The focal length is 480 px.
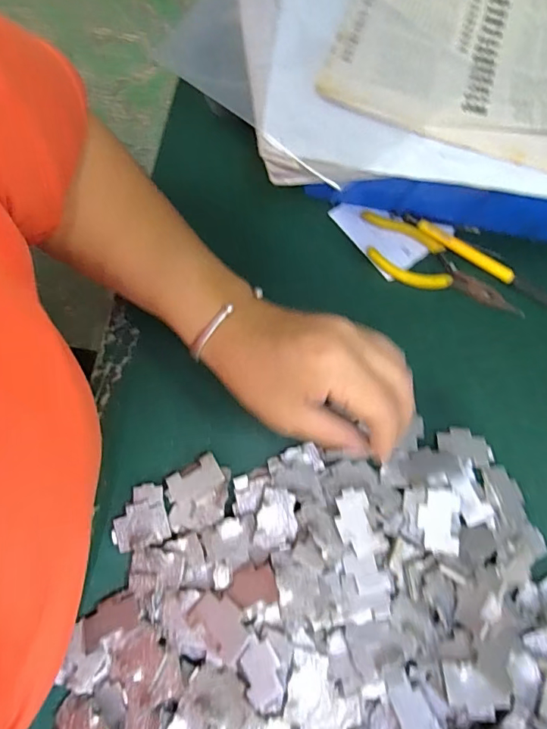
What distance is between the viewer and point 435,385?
36.3cm

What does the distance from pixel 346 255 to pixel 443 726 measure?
30.8cm

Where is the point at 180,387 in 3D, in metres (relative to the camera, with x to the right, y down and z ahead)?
(-0.070, 0.011, 0.345)

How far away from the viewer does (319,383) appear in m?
0.25

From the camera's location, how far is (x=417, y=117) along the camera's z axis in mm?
300

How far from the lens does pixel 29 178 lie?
0.18 meters

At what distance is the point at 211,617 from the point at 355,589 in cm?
8.6

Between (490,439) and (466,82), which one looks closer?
(466,82)

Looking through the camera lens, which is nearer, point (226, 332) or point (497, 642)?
point (226, 332)

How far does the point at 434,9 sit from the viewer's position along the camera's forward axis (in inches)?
12.60

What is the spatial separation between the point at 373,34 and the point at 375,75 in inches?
1.48

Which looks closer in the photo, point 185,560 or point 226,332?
point 226,332

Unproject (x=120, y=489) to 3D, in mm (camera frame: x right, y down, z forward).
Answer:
(-105, 77, 325)

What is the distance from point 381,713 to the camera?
0.31 metres

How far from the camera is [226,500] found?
32.4 cm

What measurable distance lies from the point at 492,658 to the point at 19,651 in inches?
9.98

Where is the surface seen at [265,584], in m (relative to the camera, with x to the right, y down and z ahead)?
(-0.008, 0.122, 0.299)

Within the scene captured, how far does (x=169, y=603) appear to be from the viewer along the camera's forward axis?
30.6 centimetres

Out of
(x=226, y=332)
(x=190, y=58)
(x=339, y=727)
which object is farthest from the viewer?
(x=190, y=58)

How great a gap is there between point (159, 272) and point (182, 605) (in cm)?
19.9

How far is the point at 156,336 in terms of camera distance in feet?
1.15

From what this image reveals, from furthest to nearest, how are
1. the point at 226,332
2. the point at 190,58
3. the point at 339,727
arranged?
the point at 190,58, the point at 339,727, the point at 226,332

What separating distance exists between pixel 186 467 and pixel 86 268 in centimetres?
14.7
